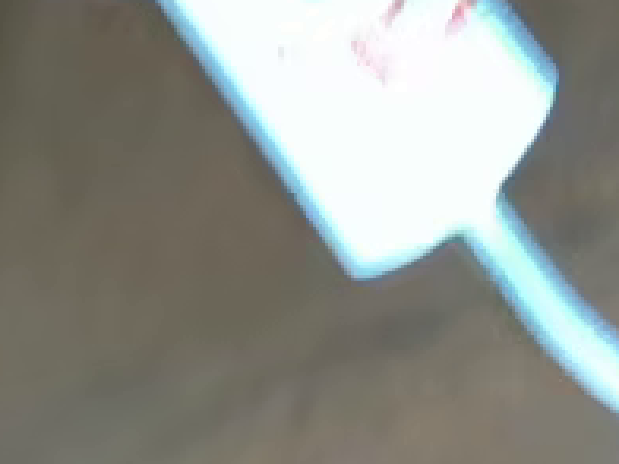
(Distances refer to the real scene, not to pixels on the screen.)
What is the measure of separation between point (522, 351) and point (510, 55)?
0.083 metres

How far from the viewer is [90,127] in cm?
31.0

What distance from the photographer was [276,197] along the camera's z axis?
0.302 metres

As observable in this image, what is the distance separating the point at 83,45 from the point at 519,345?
0.503 feet

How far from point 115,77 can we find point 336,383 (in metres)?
0.111

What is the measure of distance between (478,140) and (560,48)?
41mm

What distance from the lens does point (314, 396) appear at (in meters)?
0.307

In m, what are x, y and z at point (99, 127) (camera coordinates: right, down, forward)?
(-0.065, -0.032, 0.309)

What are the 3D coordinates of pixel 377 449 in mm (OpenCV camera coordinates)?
(18, 61, 306)

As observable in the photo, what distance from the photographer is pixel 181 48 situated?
0.992ft

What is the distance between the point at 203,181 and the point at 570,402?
11.8cm

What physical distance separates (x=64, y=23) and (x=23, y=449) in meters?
0.135

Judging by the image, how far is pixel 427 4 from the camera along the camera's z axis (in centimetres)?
26.5

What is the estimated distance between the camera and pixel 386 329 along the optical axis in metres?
0.302

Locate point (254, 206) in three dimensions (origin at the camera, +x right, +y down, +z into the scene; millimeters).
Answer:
(-17, -8, 304)

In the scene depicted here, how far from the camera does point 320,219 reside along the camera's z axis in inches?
11.85

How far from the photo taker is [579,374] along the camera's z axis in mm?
294

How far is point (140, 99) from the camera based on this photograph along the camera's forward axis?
30.6 centimetres
